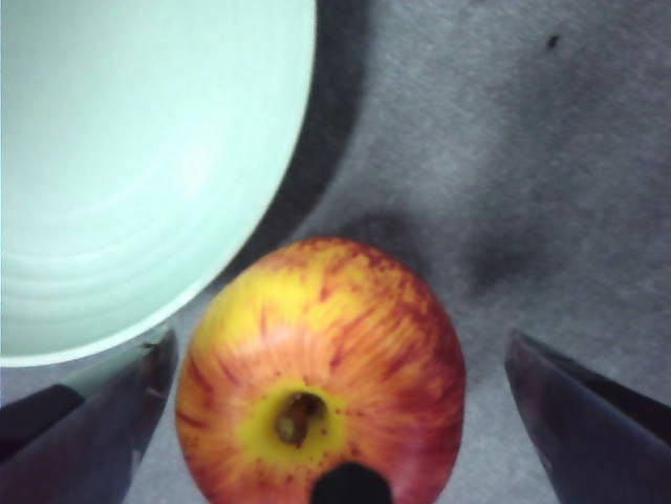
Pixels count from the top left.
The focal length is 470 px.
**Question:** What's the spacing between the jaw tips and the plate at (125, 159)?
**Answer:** 9.8 centimetres

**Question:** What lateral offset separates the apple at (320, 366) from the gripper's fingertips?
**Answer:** 0.5 centimetres to the left

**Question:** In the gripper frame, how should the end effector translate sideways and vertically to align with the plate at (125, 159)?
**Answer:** 7.5 centimetres to the left; 4.3 centimetres up

